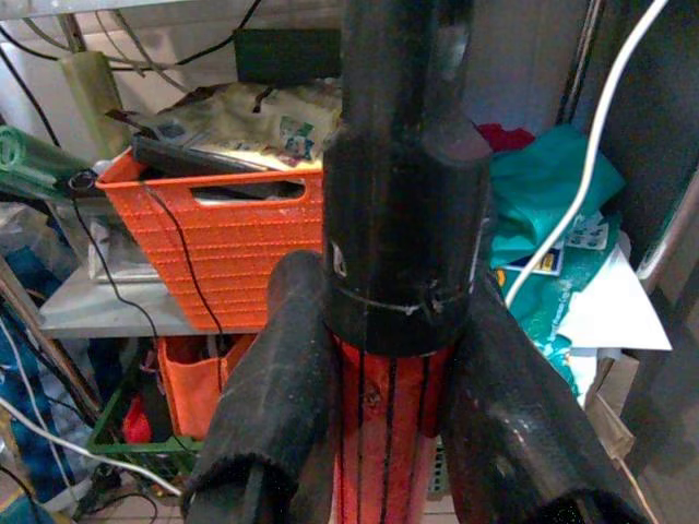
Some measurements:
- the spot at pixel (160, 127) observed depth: 48.7 cm.
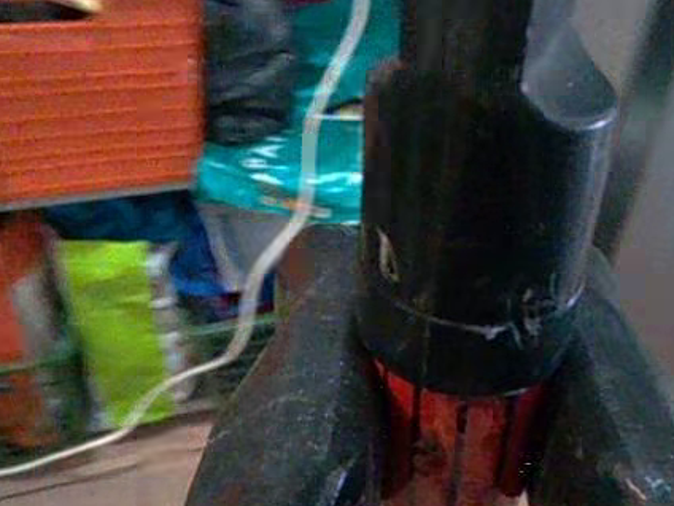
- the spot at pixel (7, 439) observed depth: 86.8 cm.
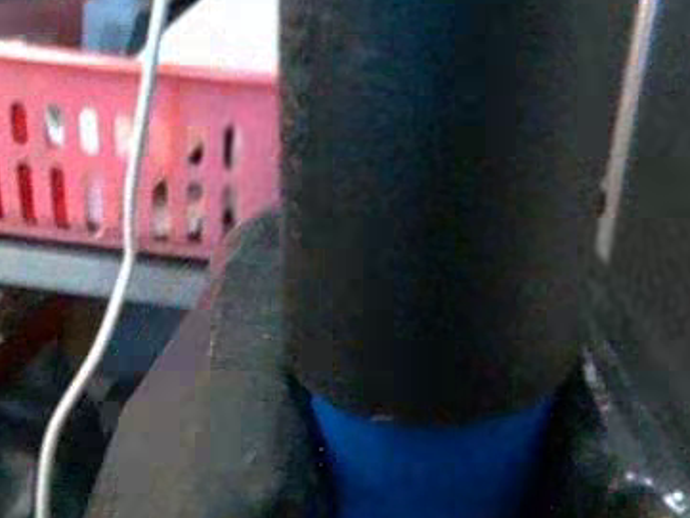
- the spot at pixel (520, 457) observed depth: 6.3 cm.
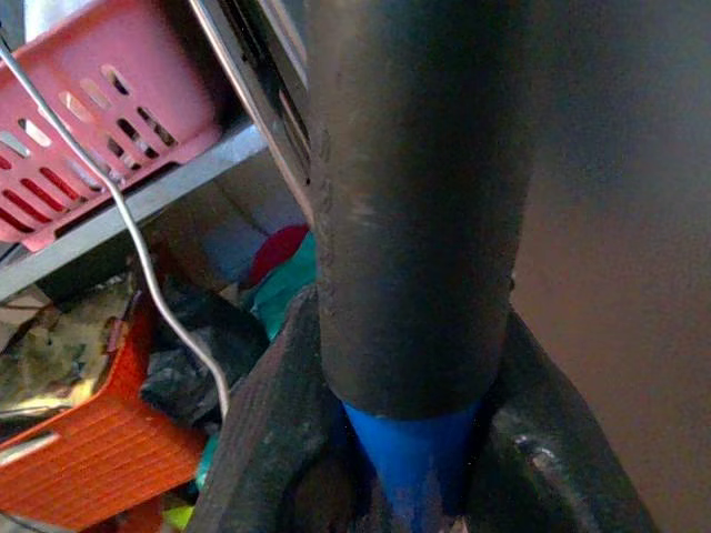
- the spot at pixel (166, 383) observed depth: 52.5 cm.
